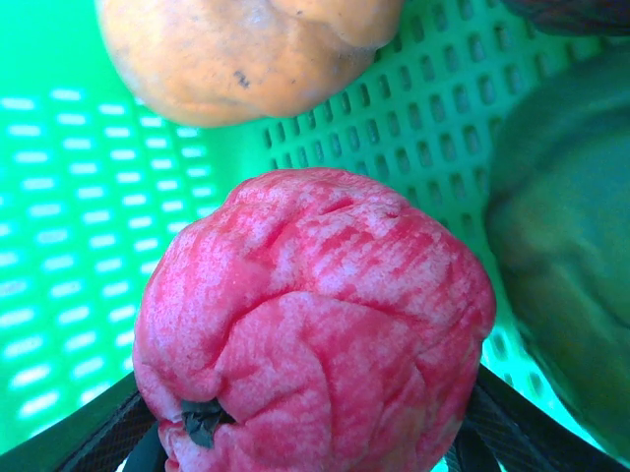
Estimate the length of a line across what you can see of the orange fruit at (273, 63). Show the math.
Real size ≈ 6.5 cm
Endpoints: (114, 63), (370, 63)
Size in pixels = 370 − 114 = 256 px
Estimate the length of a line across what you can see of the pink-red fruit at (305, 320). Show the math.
Real size ≈ 7.2 cm
Endpoints: (137, 320), (493, 320)
Size in pixels = 493 − 137 = 356 px
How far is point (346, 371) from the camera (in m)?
0.065
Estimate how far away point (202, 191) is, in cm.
13.8
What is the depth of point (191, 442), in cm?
7.4
